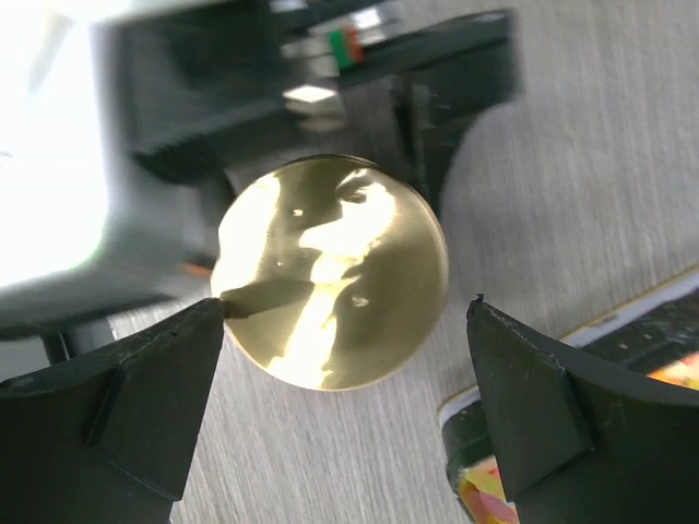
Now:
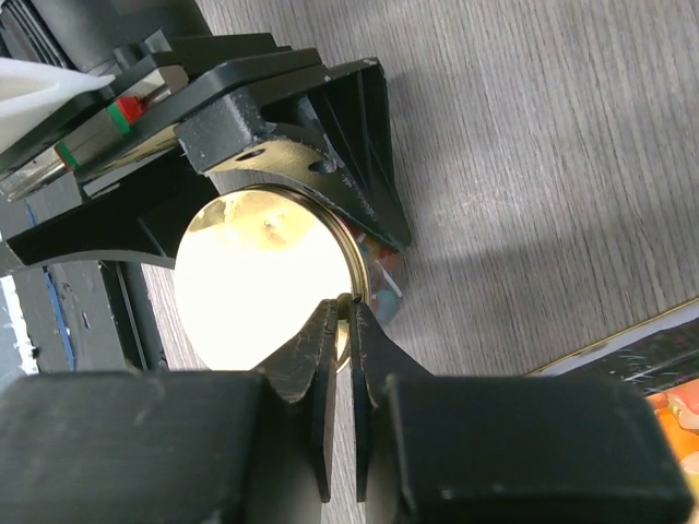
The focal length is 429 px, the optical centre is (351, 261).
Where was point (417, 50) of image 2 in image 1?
hidden
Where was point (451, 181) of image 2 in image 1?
[490, 170]
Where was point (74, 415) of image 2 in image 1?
on the gripper
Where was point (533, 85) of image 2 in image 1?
[570, 89]
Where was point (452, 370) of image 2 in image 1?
hidden
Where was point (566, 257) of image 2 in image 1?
[585, 242]
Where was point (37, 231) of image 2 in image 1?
moved
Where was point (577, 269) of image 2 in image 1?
[593, 252]
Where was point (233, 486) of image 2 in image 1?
on the gripper
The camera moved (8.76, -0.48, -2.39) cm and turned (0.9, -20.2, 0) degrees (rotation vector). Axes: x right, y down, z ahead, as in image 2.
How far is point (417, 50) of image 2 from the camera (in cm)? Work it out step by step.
Same point in image 1: hidden, so can't triangulate
Depth by eye ≈ 19.1 cm
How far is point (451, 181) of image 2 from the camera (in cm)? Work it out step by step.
Same point in image 1: (490, 170)
Lens distortion: small
With the camera's turn undone = (490, 170) rotated by (-0.9, 20.2, 0) degrees = (687, 159)
Parallax in x = 687 − 451 = 236 px
Pixels from centre = 687 − 351 = 336 px
Depth = (focal length × move right − pixels from centre × move ahead) / parallax = (429 × 8.76 − 336 × (-2.39)) / 236 = (3758.04 − (-803.04)) / 236 = 4561.08 / 236 = 19.3 cm
